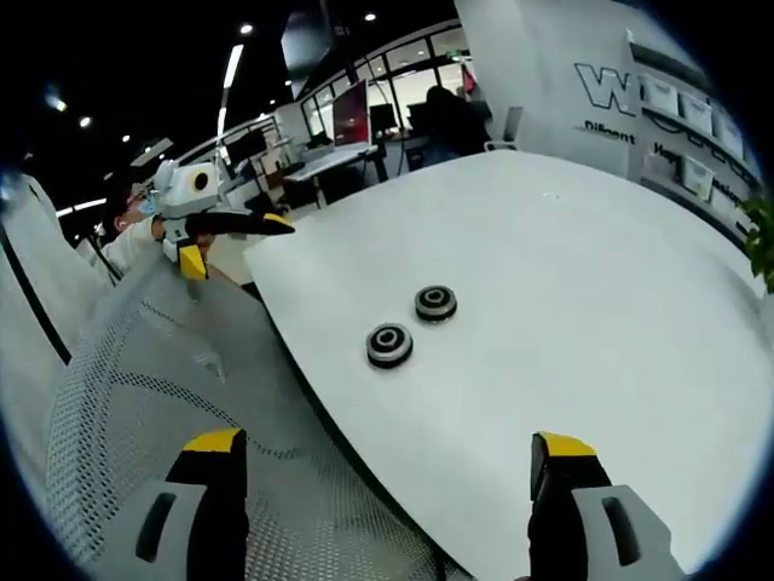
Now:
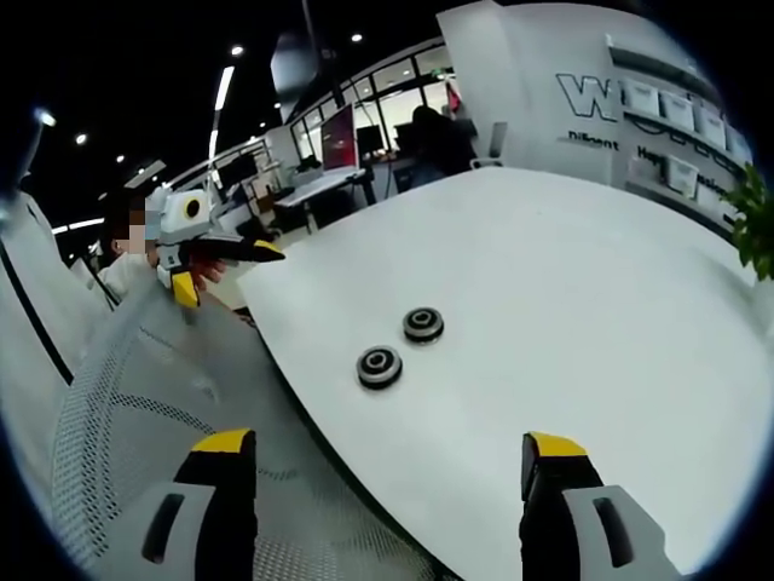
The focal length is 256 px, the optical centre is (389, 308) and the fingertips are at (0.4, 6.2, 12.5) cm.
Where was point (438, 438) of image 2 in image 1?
[447, 424]
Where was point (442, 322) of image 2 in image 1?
[455, 302]
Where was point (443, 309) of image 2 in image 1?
[456, 288]
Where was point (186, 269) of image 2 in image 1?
[194, 242]
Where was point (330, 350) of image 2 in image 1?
[339, 326]
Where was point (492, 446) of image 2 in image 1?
[502, 435]
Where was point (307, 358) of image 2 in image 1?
[315, 334]
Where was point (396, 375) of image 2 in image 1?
[406, 355]
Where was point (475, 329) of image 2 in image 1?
[489, 311]
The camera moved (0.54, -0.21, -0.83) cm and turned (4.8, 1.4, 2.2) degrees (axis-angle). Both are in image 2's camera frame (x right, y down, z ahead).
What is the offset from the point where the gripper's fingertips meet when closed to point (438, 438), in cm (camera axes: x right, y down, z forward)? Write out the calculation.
Match in image 1: (447, 424)
Lens distortion: small
With the camera's turn undone = (447, 424) rotated by (-4.8, -1.4, -2.2) degrees = (448, 448)
Parallax in x = 448 - 438 = 10 px
Pixels from centre = 448 - 389 = 59 px
Depth = (focal length * move right - pixels from centre * move ahead) / parallax = (256 * 0.54 - 59 * (-0.83)) / 10 = (138.24 - (-48.97)) / 10 = 187.21 / 10 = 18.7 cm
Right of the camera ≈ 3.9 cm
Down from the camera ≈ 10.6 cm
From the fingertips = (right, down, depth) - fingertips = (3.9, 10.6, 18.7) - (0.4, 6.2, 12.5) = (3.5, 4.4, 6.2) cm
Between the fingers? no
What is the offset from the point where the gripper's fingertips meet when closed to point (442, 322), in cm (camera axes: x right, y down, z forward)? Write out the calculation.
Match in image 1: (455, 302)
Lens distortion: small
With the camera's turn undone = (455, 302) rotated by (-4.8, -1.4, -2.2) degrees = (449, 321)
Parallax in x = 449 - 442 = 7 px, too small to triangulate
Estimated depth ≈ 26.1 cm
Right of the camera = (x - centre x) * depth / focal length = (442 - 389) * 26.1 / 256 = 5.4 cm
Down from the camera = (y - centre y) * depth / focal length = (322 - 308) * 26.1 / 256 = 1.4 cm
From the fingertips = (right, down, depth) - fingertips = (5.4, 1.4, 26.1) - (0.4, 6.2, 12.5) = (5.0, -4.8, 13.6) cm
Between the fingers? no
